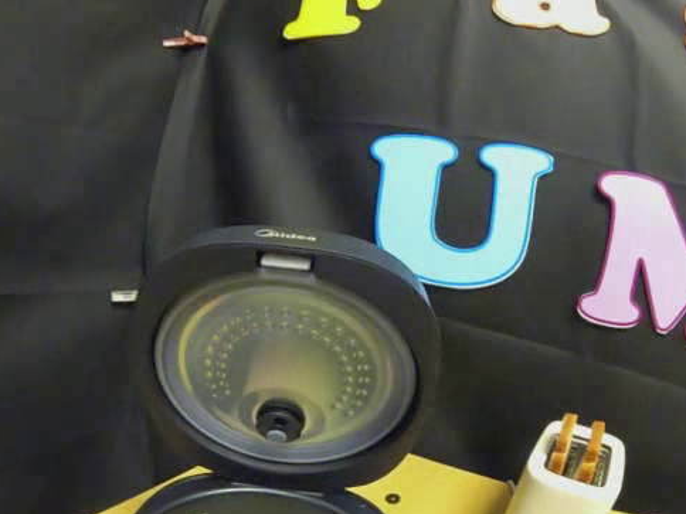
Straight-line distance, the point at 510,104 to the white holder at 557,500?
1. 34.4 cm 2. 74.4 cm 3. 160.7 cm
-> 2
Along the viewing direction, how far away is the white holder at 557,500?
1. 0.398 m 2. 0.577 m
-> 1
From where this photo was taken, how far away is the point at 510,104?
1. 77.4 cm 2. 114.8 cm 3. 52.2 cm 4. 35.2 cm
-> 1
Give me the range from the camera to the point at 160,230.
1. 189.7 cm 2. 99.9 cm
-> 2
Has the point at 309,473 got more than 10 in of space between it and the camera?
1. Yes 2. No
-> 1
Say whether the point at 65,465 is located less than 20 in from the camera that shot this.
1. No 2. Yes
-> 1
